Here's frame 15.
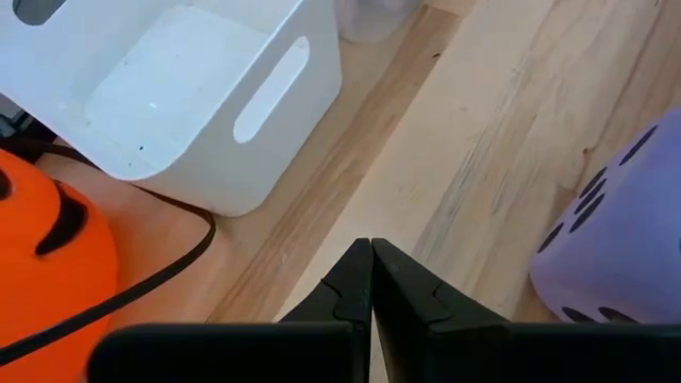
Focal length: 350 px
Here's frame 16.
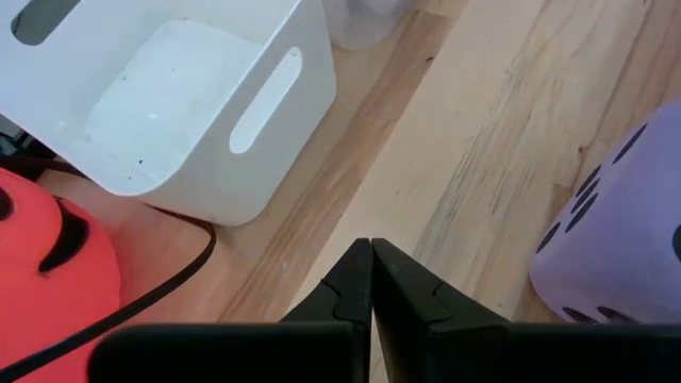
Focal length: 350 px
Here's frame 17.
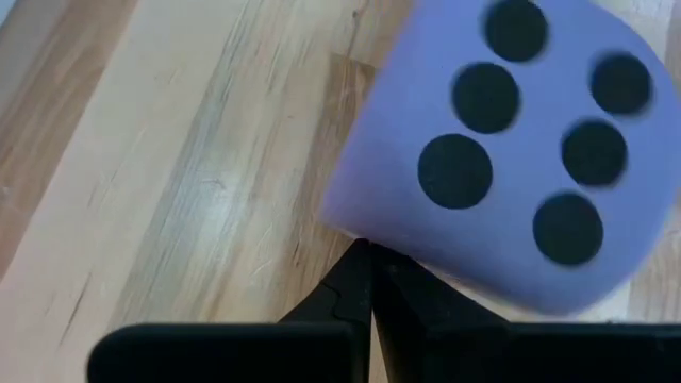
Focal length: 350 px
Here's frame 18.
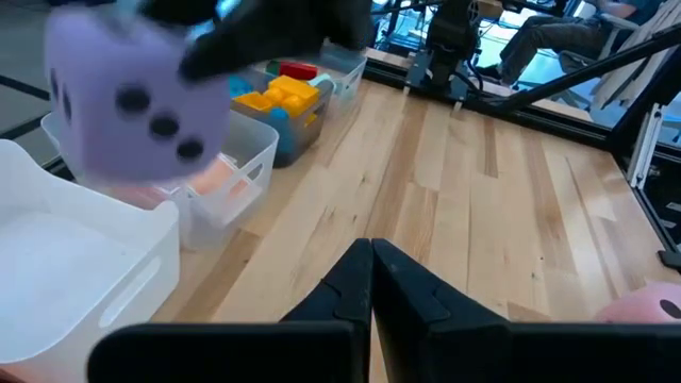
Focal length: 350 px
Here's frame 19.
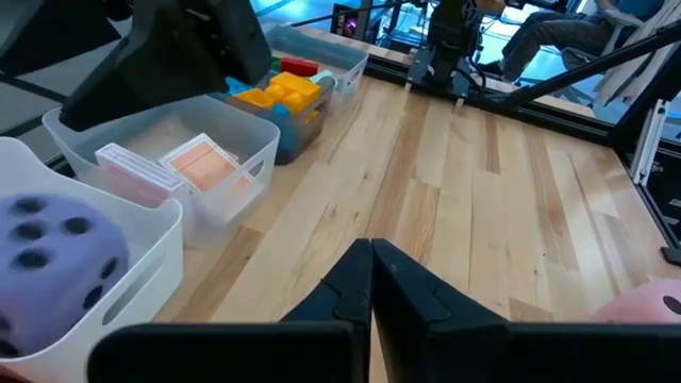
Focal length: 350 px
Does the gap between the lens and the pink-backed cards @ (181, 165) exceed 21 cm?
yes
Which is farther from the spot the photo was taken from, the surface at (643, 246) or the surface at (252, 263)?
the surface at (643, 246)
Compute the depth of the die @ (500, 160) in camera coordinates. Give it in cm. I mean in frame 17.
approx. 7.6 cm
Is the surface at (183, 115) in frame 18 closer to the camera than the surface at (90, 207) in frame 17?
no
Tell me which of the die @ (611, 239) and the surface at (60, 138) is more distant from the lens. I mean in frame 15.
the surface at (60, 138)
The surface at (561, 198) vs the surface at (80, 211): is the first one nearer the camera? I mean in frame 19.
no
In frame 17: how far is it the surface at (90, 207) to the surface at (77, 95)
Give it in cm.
approx. 5.0 cm
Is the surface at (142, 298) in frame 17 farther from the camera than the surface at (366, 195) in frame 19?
no
